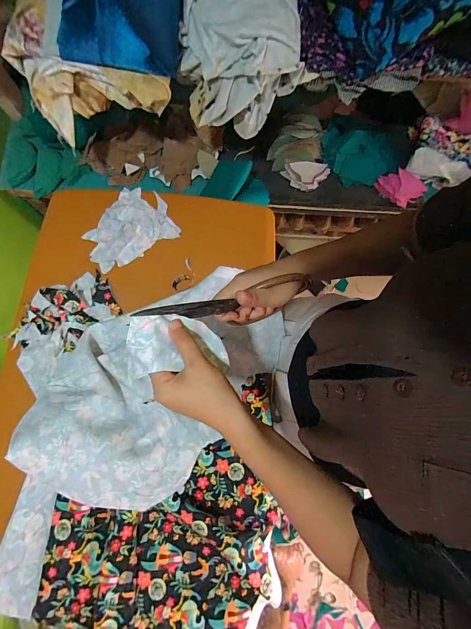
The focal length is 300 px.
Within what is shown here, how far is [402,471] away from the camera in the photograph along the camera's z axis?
21.0 cm

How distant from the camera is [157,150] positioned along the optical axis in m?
0.75

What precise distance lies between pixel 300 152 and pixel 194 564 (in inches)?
33.64

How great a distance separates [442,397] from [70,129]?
0.67m

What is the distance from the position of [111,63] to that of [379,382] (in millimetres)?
584

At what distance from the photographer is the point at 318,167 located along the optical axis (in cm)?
71.2

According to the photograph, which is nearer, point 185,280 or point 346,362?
point 346,362

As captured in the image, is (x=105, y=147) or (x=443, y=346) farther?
(x=105, y=147)

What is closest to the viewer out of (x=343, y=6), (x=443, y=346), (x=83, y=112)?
(x=443, y=346)

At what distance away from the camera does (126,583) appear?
1.503ft

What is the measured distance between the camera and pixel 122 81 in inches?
18.95

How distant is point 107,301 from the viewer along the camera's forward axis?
1.882 feet

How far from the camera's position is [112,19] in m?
0.43

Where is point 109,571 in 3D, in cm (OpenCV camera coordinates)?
(-18.7, 38.0, 44.5)

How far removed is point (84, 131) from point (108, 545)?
83.6 centimetres

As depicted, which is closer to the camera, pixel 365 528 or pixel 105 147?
pixel 365 528

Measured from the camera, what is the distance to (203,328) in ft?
1.04

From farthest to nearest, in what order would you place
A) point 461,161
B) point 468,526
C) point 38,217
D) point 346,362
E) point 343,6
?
point 38,217, point 461,161, point 343,6, point 346,362, point 468,526

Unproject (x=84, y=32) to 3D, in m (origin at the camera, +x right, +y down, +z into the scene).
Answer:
(-0.228, -0.426, 0.455)

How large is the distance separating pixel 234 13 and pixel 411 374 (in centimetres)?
53.7

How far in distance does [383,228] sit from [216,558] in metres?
0.55

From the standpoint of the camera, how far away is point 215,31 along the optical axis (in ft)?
1.44

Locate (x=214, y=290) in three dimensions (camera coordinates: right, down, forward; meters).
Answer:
(-0.039, -0.045, 0.563)
